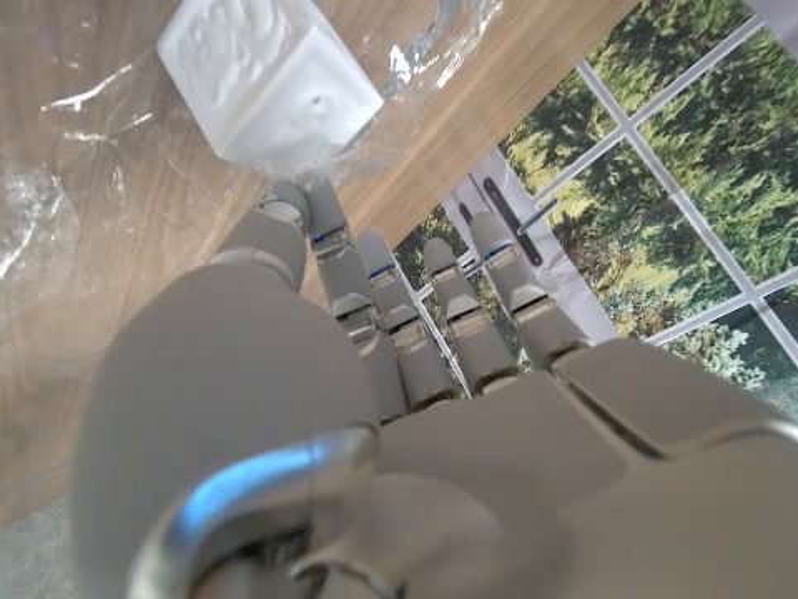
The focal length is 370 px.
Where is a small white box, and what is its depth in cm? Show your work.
Location: (273, 84)
Edge pixels: (194, 115), (333, 30)
Size in pixels = sqrt((333 - 194)^2 + (115 - 30)^2) = 163 px
Physical size ≈ 5.3 cm
Distance = focal length * physical size / size in pixels = 370 * 5.3 / 163 = 12.0 cm
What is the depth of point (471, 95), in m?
0.323
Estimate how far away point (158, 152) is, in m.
0.182
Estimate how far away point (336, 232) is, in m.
0.133
